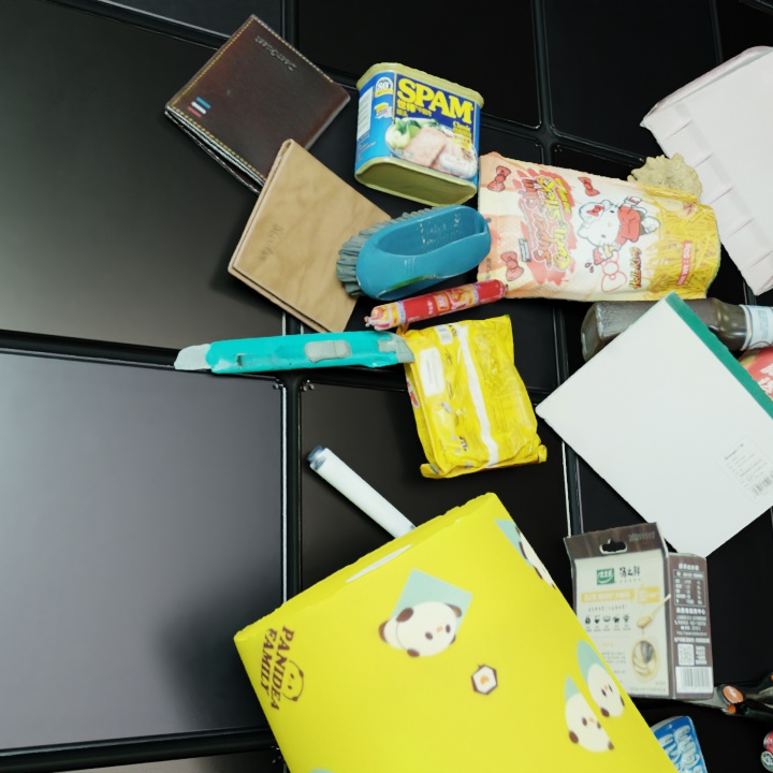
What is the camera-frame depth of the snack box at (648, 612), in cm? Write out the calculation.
Edge pixels: (639, 523), (639, 697)
Actual span parallel to the image plane ≈ 13.4 cm
Apparent span = 697 - 523 = 174 px
Focal length ≈ 990 px
Distance from the camera = focal length × actual span / apparent span = 990 × 13.4 / 174 = 76.2 cm
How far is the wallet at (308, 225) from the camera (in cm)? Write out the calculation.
Edge pixels: (341, 178), (282, 309)
Actual span parallel to the image plane ≈ 10.6 cm
Apparent span = √((341 - 282)² + (309 - 178)²) = 144 px
Distance from the camera = focal length × actual span / apparent span = 990 × 10.6 / 144 = 72.9 cm
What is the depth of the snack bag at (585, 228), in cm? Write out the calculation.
Edge pixels: (477, 209), (715, 220)
Actual span parallel to the image plane ≈ 20.5 cm
Apparent span = √((715 - 477)² + (220 - 209)²) = 238 px
Distance from the camera = focal length × actual span / apparent span = 990 × 20.5 / 238 = 85.3 cm
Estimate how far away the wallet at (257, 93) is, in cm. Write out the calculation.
Edge pixels: (304, 55), (211, 156)
Actual span parallel to the image plane ≈ 10.2 cm
Apparent span = √((304 - 211)² + (156 - 55)²) = 137 px
Distance from the camera = focal length × actual span / apparent span = 990 × 10.2 / 137 = 73.7 cm
